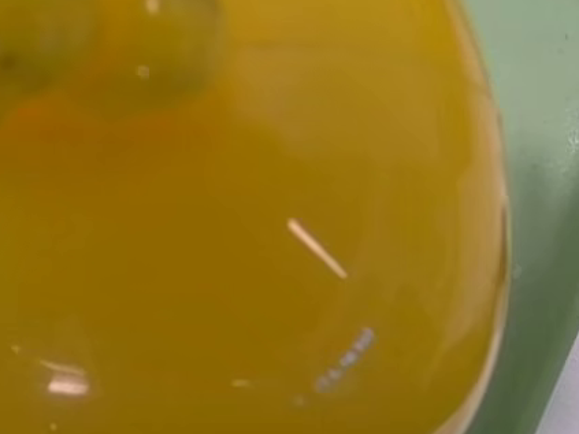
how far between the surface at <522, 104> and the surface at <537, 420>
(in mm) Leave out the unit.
59
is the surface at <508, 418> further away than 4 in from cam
yes
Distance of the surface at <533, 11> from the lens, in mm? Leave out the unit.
177
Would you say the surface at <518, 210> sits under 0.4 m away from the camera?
yes
